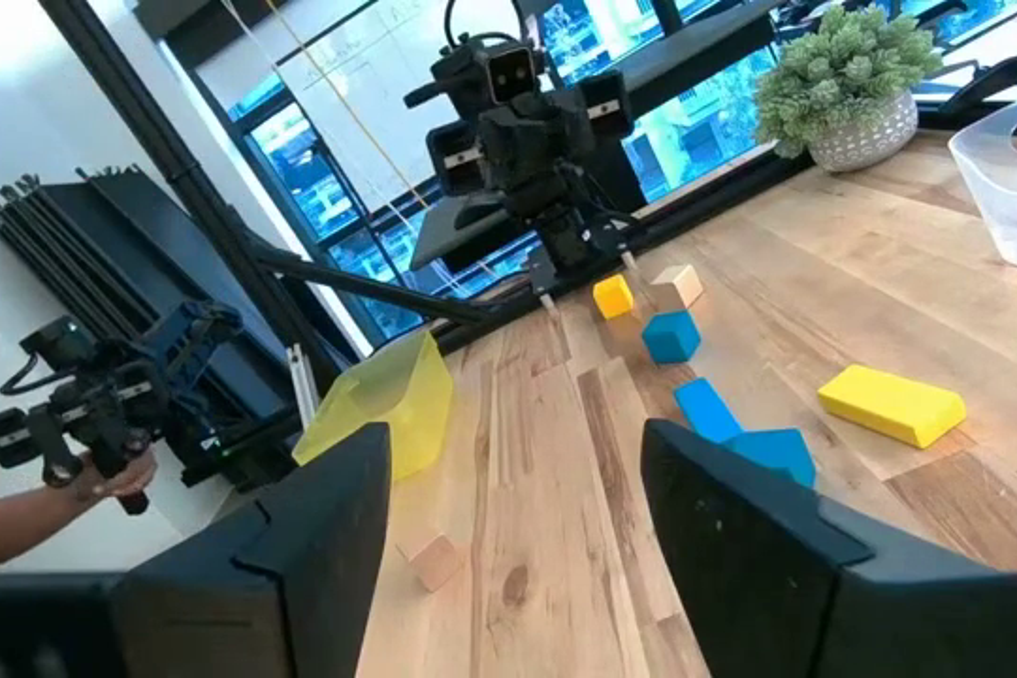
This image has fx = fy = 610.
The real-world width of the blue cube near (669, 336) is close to 4.0 cm.
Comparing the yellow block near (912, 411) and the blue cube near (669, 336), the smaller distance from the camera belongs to the yellow block.
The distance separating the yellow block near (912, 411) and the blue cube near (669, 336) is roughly 18.7 cm.
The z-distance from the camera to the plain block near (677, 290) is 54.4 cm.
